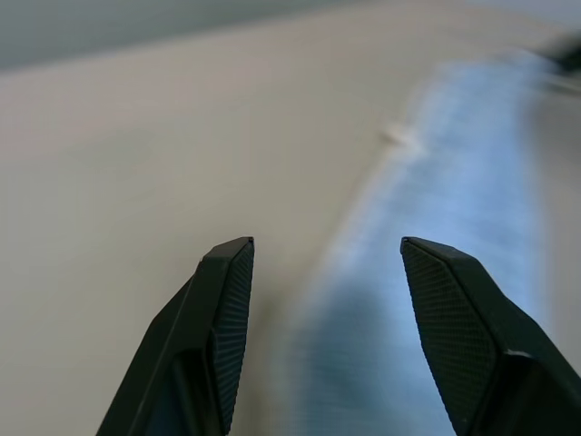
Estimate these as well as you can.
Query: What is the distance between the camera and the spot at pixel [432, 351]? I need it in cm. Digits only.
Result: 8.2
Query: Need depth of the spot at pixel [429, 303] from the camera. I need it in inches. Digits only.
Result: 3.3
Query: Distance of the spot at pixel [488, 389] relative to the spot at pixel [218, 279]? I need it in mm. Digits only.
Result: 53
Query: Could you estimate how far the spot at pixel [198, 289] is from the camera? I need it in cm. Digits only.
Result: 7.0
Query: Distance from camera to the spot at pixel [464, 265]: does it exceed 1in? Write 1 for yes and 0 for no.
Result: 1
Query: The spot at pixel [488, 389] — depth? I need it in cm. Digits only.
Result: 6.1
